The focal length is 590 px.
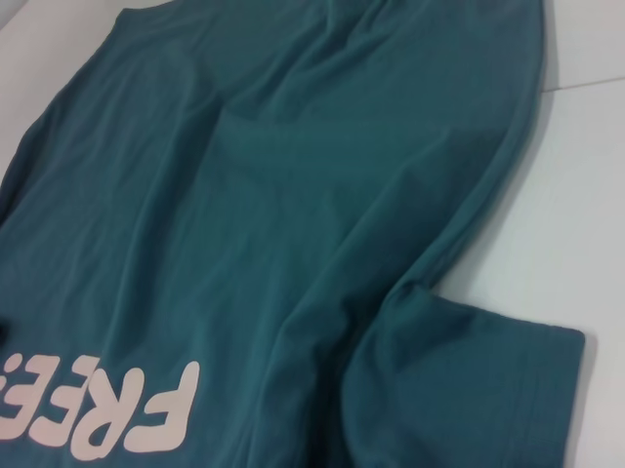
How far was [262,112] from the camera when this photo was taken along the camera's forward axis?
17.69 inches

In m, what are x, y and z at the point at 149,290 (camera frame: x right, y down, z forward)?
(-0.104, 0.033, 0.368)

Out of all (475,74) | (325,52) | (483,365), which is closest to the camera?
(483,365)

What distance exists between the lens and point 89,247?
431mm

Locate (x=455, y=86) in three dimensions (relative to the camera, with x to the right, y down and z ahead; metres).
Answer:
(0.086, -0.094, 0.372)

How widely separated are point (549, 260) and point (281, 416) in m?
0.137

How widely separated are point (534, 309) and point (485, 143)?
109 mm

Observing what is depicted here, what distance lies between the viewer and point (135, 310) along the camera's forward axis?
1.176 ft

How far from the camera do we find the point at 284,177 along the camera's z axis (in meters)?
0.386

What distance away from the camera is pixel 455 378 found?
0.802 feet

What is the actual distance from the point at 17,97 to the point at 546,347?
68.7 cm

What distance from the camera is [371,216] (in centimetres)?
32.6

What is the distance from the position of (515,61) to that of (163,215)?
0.818 feet

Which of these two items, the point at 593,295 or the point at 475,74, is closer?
the point at 593,295

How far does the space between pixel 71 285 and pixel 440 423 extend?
11.11 inches

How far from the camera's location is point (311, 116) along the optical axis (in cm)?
41.8

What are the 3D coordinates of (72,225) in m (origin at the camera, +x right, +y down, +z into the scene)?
(-0.189, -0.009, 0.460)

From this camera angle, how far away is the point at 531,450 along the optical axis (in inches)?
8.69

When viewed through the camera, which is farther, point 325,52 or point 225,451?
point 325,52

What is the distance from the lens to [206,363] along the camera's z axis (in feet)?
1.020

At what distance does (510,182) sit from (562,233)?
0.043 metres

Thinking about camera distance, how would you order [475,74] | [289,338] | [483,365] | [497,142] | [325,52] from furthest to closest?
[325,52] > [475,74] > [497,142] > [289,338] > [483,365]

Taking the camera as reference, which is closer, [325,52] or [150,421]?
[150,421]
